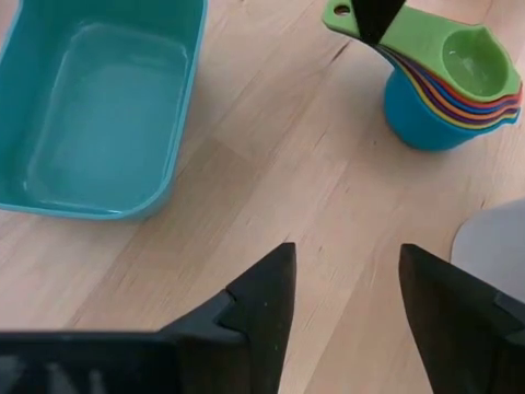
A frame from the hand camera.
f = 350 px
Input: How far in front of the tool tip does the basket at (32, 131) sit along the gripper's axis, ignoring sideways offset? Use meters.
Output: The basket at (32, 131) is 0.110 m ahead.
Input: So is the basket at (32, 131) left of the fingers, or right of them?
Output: Left, judging by the image.
